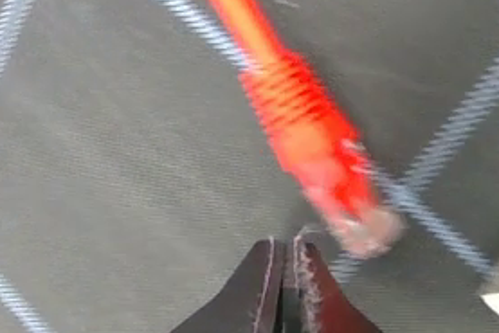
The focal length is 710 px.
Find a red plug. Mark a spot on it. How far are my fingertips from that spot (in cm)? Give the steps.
Where the fingertips would meet: at (281, 262), depth ≈ 14.9 cm
Red plug: at (314, 141), depth ≈ 14.2 cm
Forward = object depth - fingertip depth = 14.2 - 14.9 = -0.7 cm
Right of the fingertips ≈ 0.7 cm
Down from the fingertips ≈ -2.5 cm
Total distance = √(forward² + right² + down²) = √((-0.7)² + 0.7² + (-2.5)²) = 2.7 cm
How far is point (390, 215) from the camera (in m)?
0.147
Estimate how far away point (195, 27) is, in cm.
16.3
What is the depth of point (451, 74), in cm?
13.9
